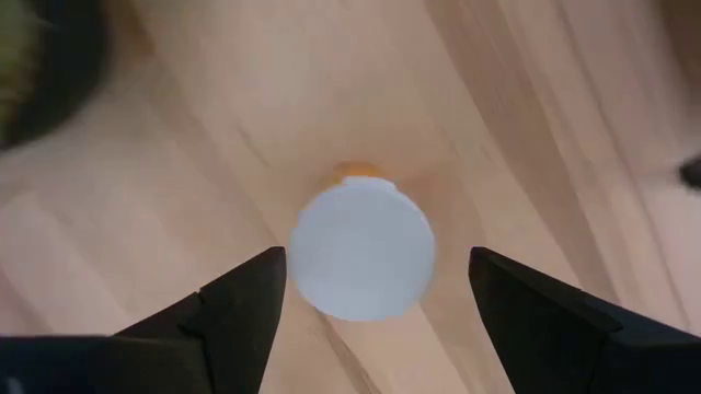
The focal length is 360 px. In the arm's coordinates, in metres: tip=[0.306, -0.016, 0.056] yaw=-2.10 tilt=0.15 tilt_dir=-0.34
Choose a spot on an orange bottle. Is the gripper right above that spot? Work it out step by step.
Orange bottle: at (362, 251)
Where the gripper would land: (383, 260)
Error right in the picture: about -0.006 m
Error up in the picture: about 0.003 m
Picture right, in the arm's axes = (cos(yaw), sin(yaw)) = (cos(-2.10), sin(-2.10)) = (-0.505, -0.863)
Picture up, in the arm's axes = (-sin(yaw), cos(yaw)) = (0.863, -0.505)
Move = error right * picture right + error up * picture up = -0.006 * (-0.505, -0.863) + 0.003 * (0.863, -0.505) = (0.006, 0.004) m
Target = tip + move = (0.306, -0.016) + (0.006, 0.004) = (0.312, -0.012) m
Distance to move = sqrt(0.006^2 + 0.004^2) = 0.007 m
Lined up (within 0.02 m)? 0.007 < 0.02, so yes
